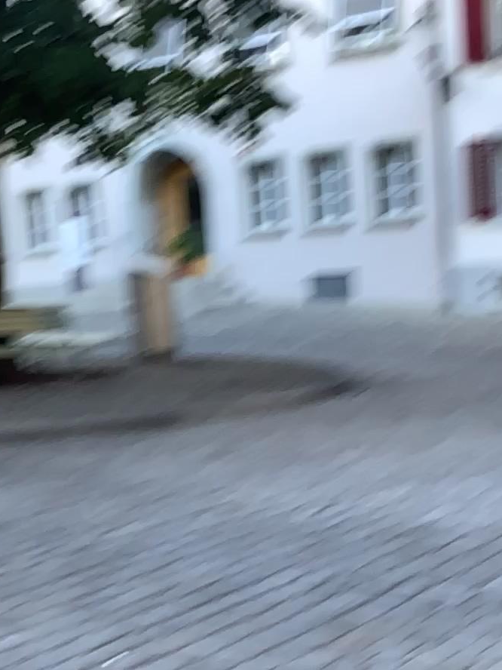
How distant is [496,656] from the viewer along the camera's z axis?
12.2 feet

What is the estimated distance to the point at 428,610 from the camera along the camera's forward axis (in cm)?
421

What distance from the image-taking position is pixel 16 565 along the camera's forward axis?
16.1 ft

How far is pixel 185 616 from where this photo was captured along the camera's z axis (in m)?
4.25
